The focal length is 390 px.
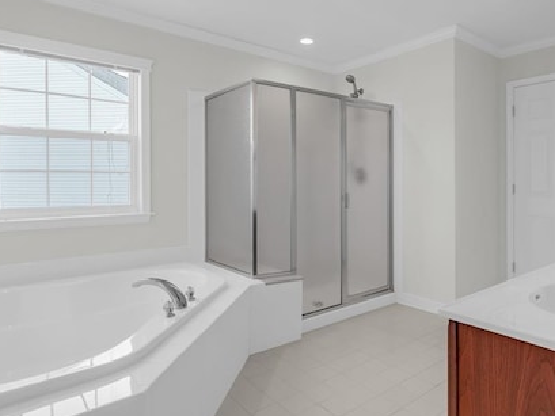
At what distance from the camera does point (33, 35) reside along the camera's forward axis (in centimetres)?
279

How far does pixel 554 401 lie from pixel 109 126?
317cm

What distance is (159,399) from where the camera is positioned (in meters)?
1.53

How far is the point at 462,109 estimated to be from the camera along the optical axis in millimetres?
3176

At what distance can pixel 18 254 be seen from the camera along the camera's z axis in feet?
9.31

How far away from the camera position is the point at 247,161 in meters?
2.98

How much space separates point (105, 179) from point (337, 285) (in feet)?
6.70

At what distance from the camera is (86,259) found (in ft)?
9.97

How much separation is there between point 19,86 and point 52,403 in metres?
2.27

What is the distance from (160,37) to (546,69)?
3.38m

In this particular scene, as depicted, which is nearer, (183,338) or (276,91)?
(183,338)

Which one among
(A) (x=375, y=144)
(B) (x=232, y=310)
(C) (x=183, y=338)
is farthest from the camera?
(A) (x=375, y=144)

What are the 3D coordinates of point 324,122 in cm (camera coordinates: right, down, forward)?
(42, -74, 327)

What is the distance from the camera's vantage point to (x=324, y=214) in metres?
3.33

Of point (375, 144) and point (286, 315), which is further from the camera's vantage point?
point (375, 144)

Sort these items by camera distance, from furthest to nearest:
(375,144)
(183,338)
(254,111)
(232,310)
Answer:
1. (375,144)
2. (254,111)
3. (232,310)
4. (183,338)

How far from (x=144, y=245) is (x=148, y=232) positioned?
0.11 m

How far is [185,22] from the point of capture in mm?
3220

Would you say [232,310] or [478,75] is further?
[478,75]

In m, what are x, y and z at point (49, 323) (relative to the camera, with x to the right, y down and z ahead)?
(-1.39, 0.70, 2.70)

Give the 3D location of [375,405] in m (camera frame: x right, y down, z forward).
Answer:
(0.52, 1.03, 2.06)

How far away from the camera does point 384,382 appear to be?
2.28 meters

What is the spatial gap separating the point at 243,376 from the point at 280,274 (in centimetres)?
81
